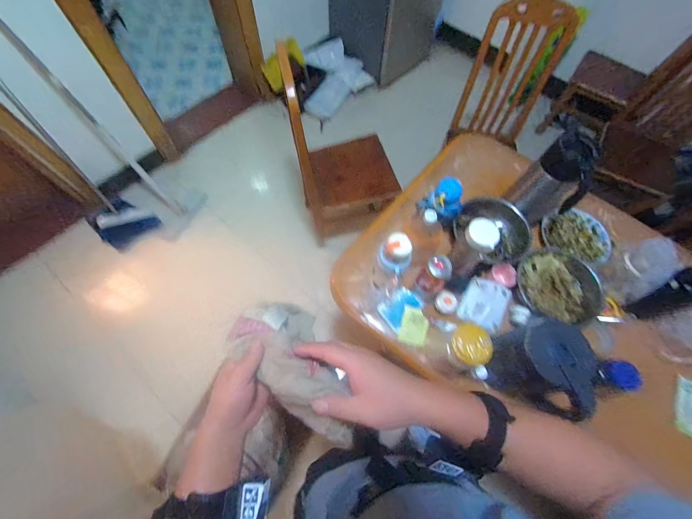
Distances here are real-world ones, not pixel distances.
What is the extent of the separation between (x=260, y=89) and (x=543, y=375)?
221.7 cm

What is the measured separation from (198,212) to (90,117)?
63.3 cm

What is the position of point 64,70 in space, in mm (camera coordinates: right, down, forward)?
(-1181, -794, 1280)

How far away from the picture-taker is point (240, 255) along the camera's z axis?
6.426 ft

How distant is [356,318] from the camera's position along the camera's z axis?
2.778 feet

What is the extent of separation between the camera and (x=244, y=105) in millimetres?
2180

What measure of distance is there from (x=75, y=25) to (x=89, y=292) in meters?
1.271

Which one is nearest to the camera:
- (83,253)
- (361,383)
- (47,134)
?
(361,383)

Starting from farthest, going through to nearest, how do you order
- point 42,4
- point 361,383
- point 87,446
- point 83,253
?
1. point 83,253
2. point 42,4
3. point 87,446
4. point 361,383

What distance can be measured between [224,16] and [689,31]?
2.440m

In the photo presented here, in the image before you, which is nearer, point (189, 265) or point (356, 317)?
point (356, 317)

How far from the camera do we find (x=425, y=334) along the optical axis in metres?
0.782

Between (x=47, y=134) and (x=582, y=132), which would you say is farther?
(x=582, y=132)

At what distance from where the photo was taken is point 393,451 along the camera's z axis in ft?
1.543

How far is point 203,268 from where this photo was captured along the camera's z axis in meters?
1.889

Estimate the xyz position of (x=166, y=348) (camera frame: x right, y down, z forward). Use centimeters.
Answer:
(-108.2, 53.7, 183.5)

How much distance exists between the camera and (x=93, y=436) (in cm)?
79.8

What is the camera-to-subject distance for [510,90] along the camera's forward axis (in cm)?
145.5

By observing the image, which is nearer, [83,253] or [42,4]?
[42,4]

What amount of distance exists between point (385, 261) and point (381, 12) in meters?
2.116

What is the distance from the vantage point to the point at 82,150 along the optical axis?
1.442 meters

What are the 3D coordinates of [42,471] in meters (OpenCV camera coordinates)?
(-0.607, 0.424, 0.609)

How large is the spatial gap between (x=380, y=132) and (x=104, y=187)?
206.0 centimetres
